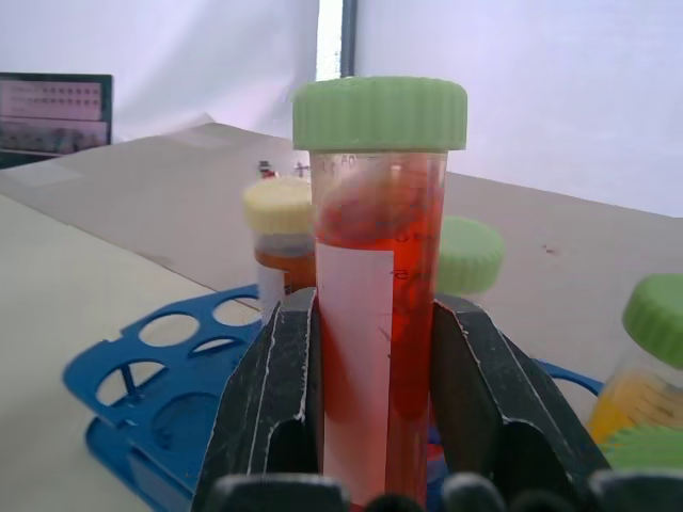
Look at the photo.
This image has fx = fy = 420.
| nearest pick (the surface at (x=596, y=421), the surface at (x=343, y=43)) | The surface at (x=596, y=421) |
| the surface at (x=366, y=92)–the surface at (x=349, y=82) distance | 4 mm |
| nearest to cam (the surface at (x=366, y=92)|the surface at (x=382, y=30)) | The surface at (x=366, y=92) |
| depth of the surface at (x=105, y=475) | 187 mm |
